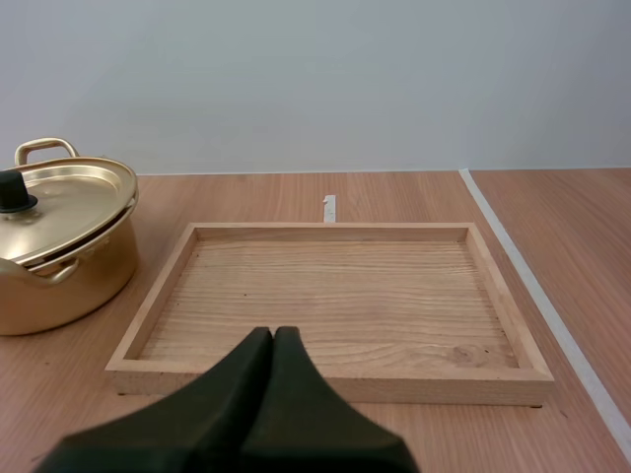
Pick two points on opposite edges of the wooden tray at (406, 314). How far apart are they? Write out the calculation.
Actual span ~ 26.1 cm
Edges: (140, 307), (521, 314)
Span in the image = sqrt((521 - 140)**2 + (314 - 307)**2) = 381 px
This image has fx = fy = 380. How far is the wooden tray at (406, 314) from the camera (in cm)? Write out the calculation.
Distance = focal length * actual span / span in the image = 380 * 26.1 / 381 = 26.0 cm
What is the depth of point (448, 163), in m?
0.471
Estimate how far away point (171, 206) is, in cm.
42.9
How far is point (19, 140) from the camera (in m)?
0.472
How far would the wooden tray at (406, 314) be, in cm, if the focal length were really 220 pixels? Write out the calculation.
Distance = focal length * actual span / span in the image = 220 * 26.1 / 381 = 15.1 cm
